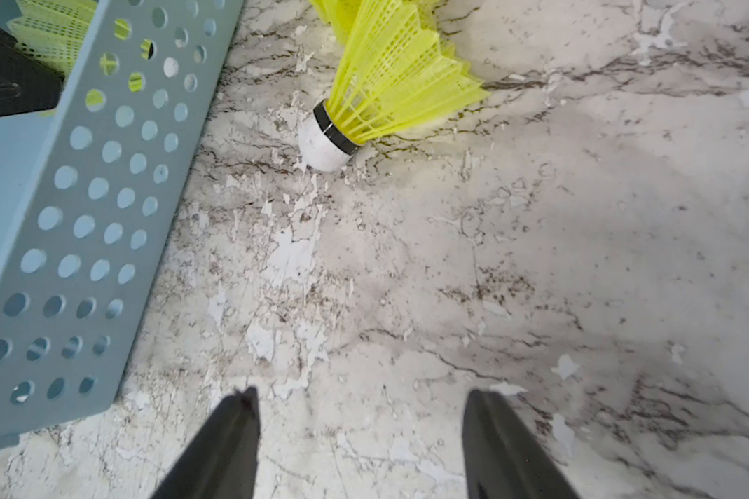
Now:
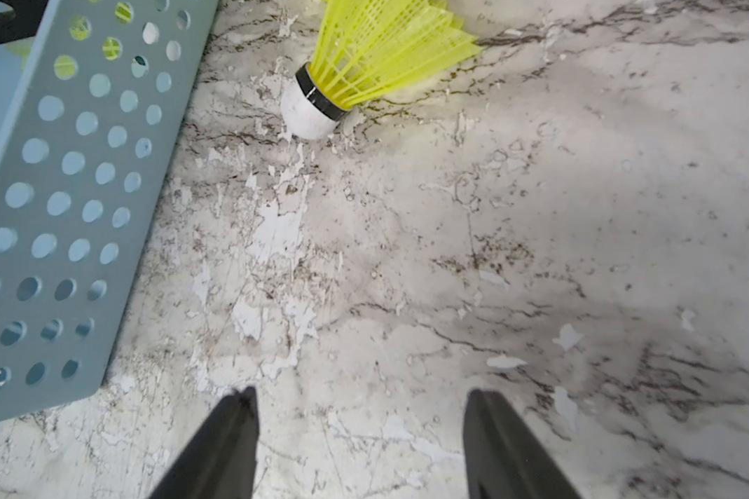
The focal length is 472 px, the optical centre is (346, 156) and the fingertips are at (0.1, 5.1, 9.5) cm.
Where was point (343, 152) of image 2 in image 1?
[355, 183]
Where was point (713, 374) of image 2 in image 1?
[701, 406]
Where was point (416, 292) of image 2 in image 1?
[423, 320]
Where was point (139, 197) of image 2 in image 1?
[155, 221]
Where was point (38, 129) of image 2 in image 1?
[69, 157]
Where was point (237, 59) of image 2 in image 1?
[255, 91]
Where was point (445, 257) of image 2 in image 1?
[451, 287]
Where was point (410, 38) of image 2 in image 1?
[423, 83]
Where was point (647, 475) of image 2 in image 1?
out of view
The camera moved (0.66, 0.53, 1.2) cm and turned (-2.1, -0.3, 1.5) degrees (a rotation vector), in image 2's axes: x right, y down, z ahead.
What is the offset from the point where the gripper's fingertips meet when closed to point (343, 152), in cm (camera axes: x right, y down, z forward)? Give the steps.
Same point in image 1: (355, 183)
Lens distortion: small
Without the rotation = (355, 183) rotated by (2.1, 0.3, -1.5) degrees = (358, 165)
Disparity in x = 358 - 343 = 15 px
Pixels from centre = 358 - 346 = 12 px
Depth = (focal length × move right - pixels from centre × move ahead) / disparity = (472 × 0.66 - 12 × 1.2) / 15 = (311.52 - 14.4) / 15 = 297.12 / 15 = 19.8 cm
Right of the camera = (x - centre x) × depth / focal length = (343 - 346) × 19.8 / 472 = -0.1 cm
Down from the camera = (y - centre y) × depth / focal length = (152 - 156) × 19.8 / 472 = -0.2 cm
Offset = (right, down, depth) - fingertips = (-0.1, -0.2, 19.8) - (0.1, 5.1, 9.5) = (-0.2, -5.3, 10.3) cm
If I closed now, would that point be between the fingertips? no
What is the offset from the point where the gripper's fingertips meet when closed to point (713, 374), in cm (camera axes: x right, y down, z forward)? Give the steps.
Same point in image 1: (701, 406)
Lens distortion: small
Without the rotation = (701, 406) rotated by (2.1, 0.3, -1.5) degrees = (705, 376)
Disparity in x = 705 - 713 = -8 px, too small to triangulate
Depth ≈ 14.0 cm
Right of the camera ≈ 10.9 cm
Down from the camera ≈ 6.1 cm
Offset = (right, down, depth) - fingertips = (10.9, 6.1, 14.0) - (0.1, 5.1, 9.5) = (10.8, 1.0, 4.5) cm
If I closed now, would that point be between the fingertips? no
